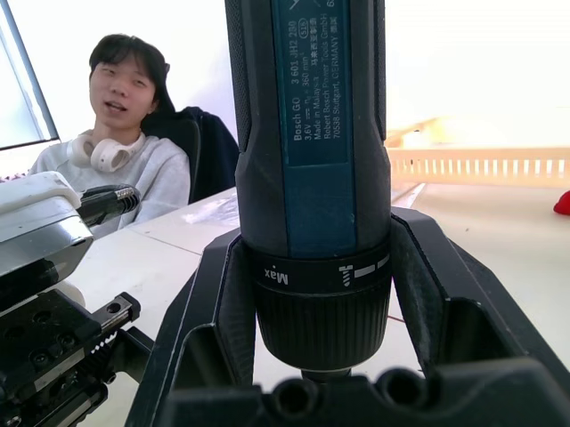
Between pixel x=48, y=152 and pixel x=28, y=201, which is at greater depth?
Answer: pixel x=48, y=152
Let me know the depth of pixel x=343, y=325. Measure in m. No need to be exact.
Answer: 0.08
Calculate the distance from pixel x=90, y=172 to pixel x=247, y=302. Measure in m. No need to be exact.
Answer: 0.92
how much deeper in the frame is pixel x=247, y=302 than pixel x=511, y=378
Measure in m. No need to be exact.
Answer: 0.04
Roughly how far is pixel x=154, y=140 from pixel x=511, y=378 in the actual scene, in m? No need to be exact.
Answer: 0.95
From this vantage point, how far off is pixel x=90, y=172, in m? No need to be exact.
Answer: 0.86
